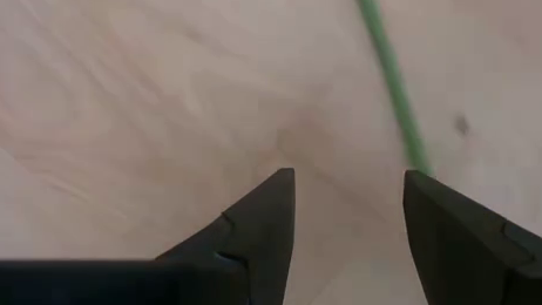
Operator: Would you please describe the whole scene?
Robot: The photo looks closely at a pale, wood-like surface with a faint grain and a small dark spot on the right. A thin green stick-like object extends down from the top edge, and two black gripper fingers reach in from the bottom corners. The image is somewhat blurry.
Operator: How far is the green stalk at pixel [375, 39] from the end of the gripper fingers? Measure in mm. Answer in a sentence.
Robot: The green stalk at pixel [375, 39] is located 56 millimetres from the end effector's fingertips.
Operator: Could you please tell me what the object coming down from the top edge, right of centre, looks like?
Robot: It is a thin, straight green object that looks like a stalk or a straw.
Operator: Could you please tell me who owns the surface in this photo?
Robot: I can't tell from the photo.
